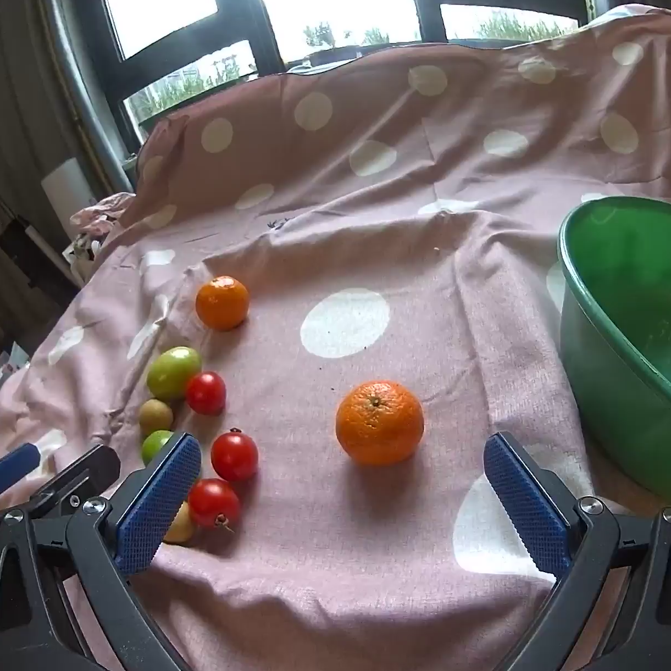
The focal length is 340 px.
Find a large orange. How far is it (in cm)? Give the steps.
Location: (380, 424)
Opposite edges: (336, 423), (423, 423)
Apparent size = 423 - 336 = 87 px
Physical size ~ 4.1 cm
Distance = focal length * physical size / apparent size = 340 * 4.1 / 87 = 16.0 cm
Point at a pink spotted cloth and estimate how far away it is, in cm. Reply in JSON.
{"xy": [387, 201], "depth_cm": 36.8}
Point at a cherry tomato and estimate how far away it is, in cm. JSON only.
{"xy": [234, 452], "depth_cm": 16.9}
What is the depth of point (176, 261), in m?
0.41
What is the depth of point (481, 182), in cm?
37.1
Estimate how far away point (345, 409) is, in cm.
15.8
